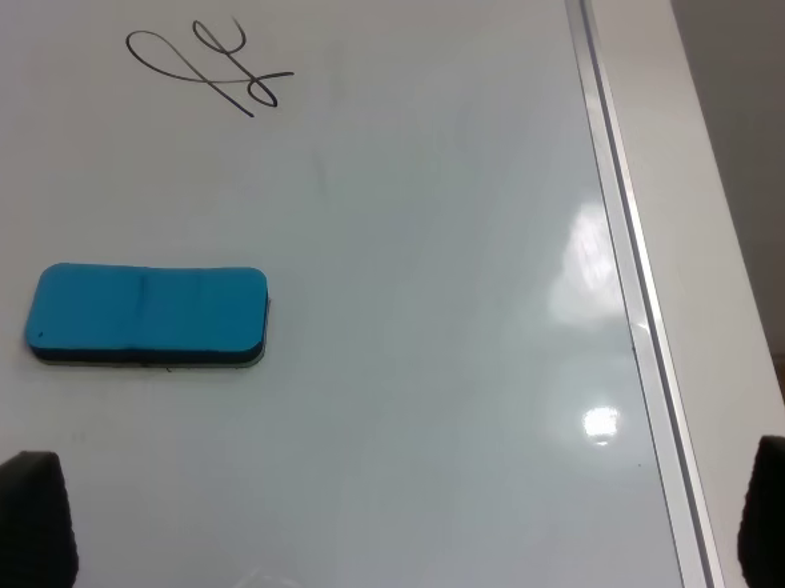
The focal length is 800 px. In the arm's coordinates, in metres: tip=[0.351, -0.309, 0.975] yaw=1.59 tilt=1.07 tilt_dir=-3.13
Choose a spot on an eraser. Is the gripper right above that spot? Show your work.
Eraser: at (147, 314)
Spot straight below the gripper: below the picture
Offset right in the picture ≈ -0.113 m
Offset up in the picture ≈ 0.189 m
Picture right, in the arm's axes = (cos(yaw), sin(yaw)) = (cos(1.59), sin(1.59)) = (-0.019, 1.000)
Picture up, in the arm's axes = (-sin(yaw), cos(yaw)) = (-1.000, -0.019)
Move = offset right × picture right + offset up × picture up = -0.113 × (-0.019, 1.000) + 0.189 × (-1.000, -0.019) = (-0.187, -0.117) m
New position = tip + move = (0.351, -0.309) + (-0.187, -0.117) = (0.164, -0.426) m
Length of the move = √((-0.187)² + (-0.117)²) = 0.221 m
Lined up (within 0.02 m)? 0.221 ≥ 0.02, so no
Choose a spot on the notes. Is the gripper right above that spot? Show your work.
Notes: at (212, 68)
Spot straight below the gripper: below the picture
Offset right in the picture ≈ -0.110 m
Offset up in the picture ≈ 0.392 m
Picture right, in the arm's axes = (cos(yaw), sin(yaw)) = (cos(1.59), sin(1.59)) = (-0.019, 1.000)
Picture up, in the arm's axes = (-sin(yaw), cos(yaw)) = (-1.000, -0.019)
Move = offset right × picture right + offset up × picture up = -0.110 × (-0.019, 1.000) + 0.392 × (-1.000, -0.019) = (-0.390, -0.117) m
New position = tip + move = (0.351, -0.309) + (-0.390, -0.117) = (-0.039, -0.426) m
Length of the move = √((-0.390)² + (-0.117)²) = 0.407 m
Lined up (within 0.02 m)? 0.407 ≥ 0.02, so no
